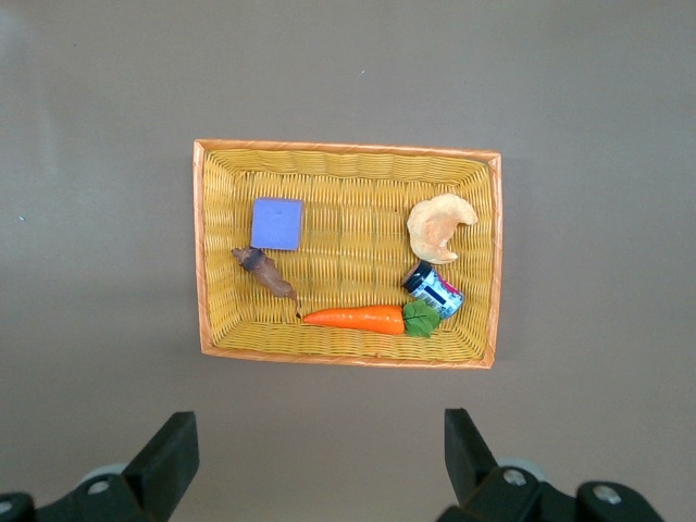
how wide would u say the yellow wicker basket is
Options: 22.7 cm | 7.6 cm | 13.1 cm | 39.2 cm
39.2 cm
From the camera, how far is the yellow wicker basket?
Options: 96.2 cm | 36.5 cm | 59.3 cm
59.3 cm
